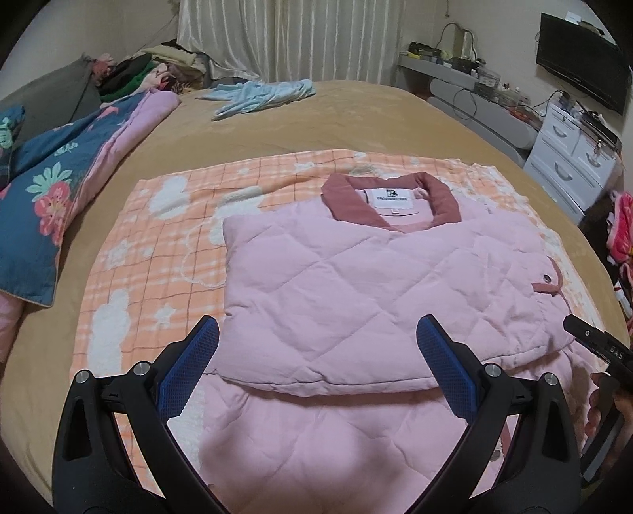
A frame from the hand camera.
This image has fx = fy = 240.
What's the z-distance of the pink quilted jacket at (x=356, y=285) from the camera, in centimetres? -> The camera is 22.5 centimetres from the pink quilted jacket at (x=356, y=285).
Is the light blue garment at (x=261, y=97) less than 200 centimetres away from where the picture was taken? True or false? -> true
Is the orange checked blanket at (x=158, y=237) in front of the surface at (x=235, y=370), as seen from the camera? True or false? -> false
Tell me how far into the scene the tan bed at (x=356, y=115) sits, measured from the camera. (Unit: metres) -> It's about 0.757 metres away.
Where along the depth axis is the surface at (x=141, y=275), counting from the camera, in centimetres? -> The depth is 30.1 centimetres.
